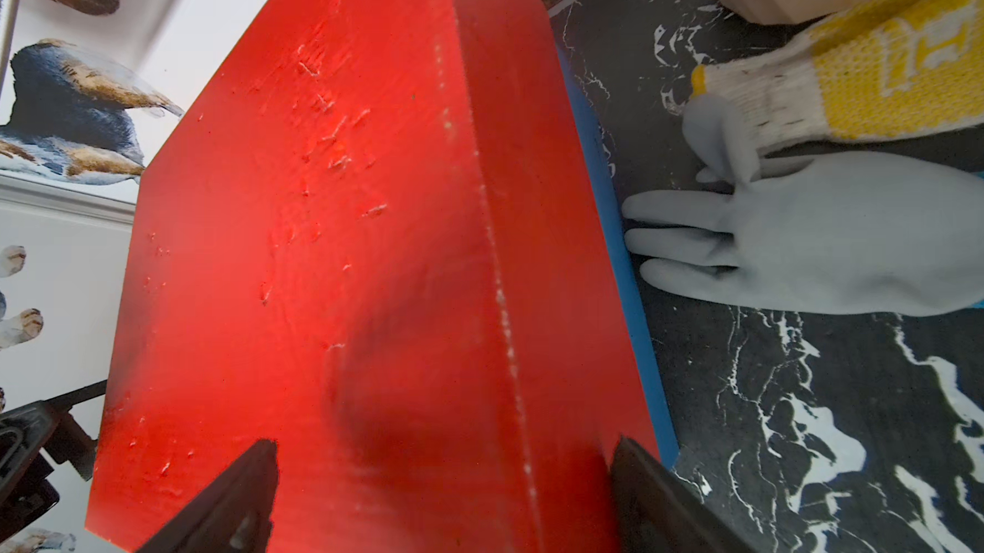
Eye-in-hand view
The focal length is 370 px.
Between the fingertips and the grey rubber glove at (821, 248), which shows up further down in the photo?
The fingertips
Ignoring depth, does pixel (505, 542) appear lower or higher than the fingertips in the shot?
Lower
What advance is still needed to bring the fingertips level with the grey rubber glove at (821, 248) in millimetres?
119mm
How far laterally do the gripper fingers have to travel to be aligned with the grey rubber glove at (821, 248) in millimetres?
Right 202mm
